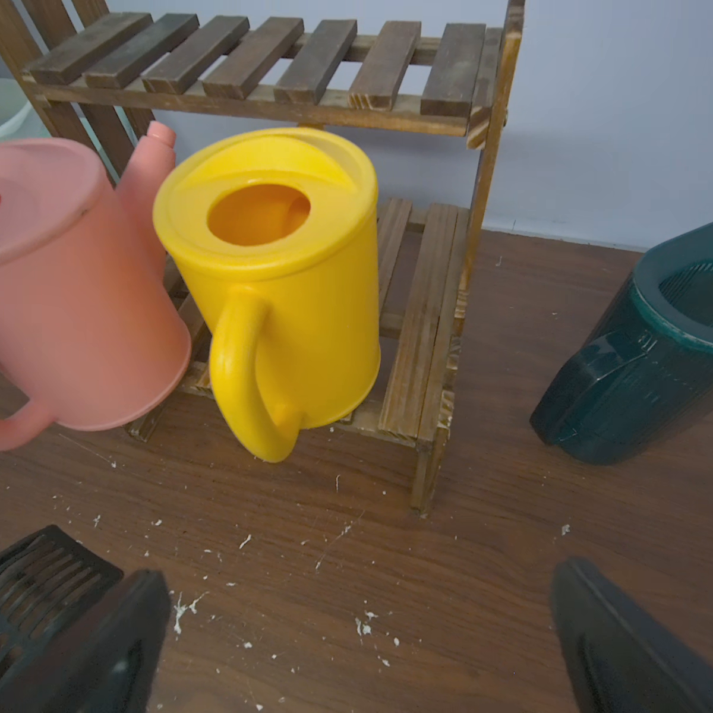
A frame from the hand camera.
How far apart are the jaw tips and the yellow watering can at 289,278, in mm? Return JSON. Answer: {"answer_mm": 98}
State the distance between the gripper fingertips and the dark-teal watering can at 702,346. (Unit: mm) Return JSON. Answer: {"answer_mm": 245}
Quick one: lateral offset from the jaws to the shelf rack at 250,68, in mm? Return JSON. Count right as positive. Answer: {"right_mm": -57}
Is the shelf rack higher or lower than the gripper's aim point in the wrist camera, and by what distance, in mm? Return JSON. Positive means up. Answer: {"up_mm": 124}
